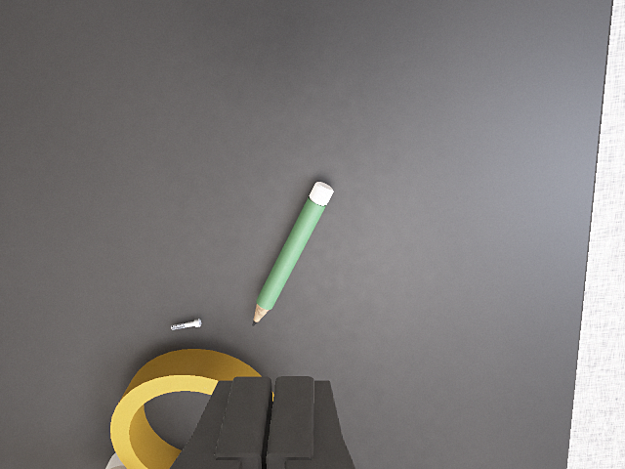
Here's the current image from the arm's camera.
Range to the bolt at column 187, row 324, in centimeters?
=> approximately 26.5 cm
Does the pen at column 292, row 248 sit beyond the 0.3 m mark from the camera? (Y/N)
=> N
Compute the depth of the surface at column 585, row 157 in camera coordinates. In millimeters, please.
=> approximately 228 mm
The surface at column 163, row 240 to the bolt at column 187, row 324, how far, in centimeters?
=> approximately 5.2 cm
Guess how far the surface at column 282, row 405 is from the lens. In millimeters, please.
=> approximately 92 mm
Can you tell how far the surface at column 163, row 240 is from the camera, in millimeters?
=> approximately 250 mm
